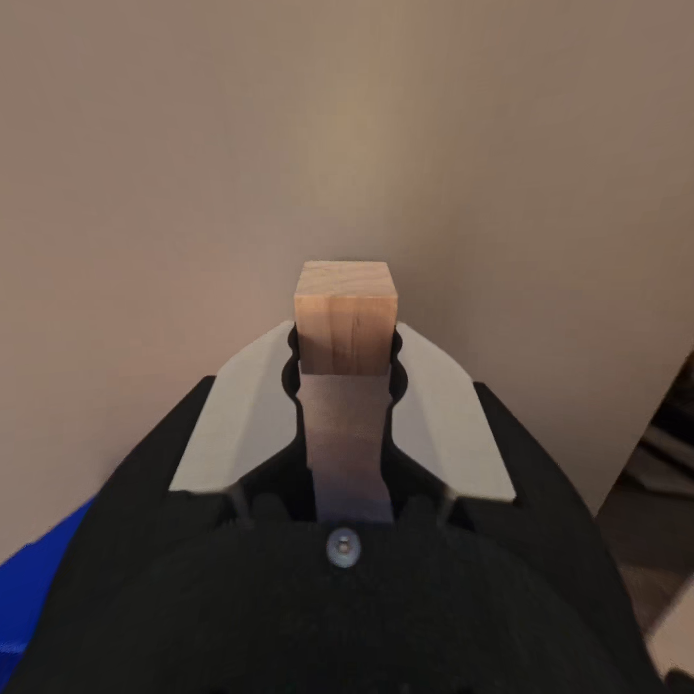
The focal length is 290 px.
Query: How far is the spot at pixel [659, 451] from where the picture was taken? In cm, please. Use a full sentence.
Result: Along the camera's viewing axis, the spot at pixel [659, 451] is 32.2 cm out.
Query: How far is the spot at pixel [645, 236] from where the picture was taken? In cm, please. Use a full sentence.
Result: Along the camera's viewing axis, the spot at pixel [645, 236] is 18.3 cm out.
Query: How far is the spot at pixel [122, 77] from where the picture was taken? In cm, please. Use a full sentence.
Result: Along the camera's viewing axis, the spot at pixel [122, 77] is 15.7 cm out.
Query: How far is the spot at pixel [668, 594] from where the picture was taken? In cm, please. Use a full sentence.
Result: Along the camera's viewing axis, the spot at pixel [668, 594] is 131.1 cm out.
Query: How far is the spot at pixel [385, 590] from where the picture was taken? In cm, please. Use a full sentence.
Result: Along the camera's viewing axis, the spot at pixel [385, 590] is 4.4 cm out.
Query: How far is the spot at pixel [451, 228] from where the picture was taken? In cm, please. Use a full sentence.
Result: Along the camera's viewing axis, the spot at pixel [451, 228] is 18.2 cm out.
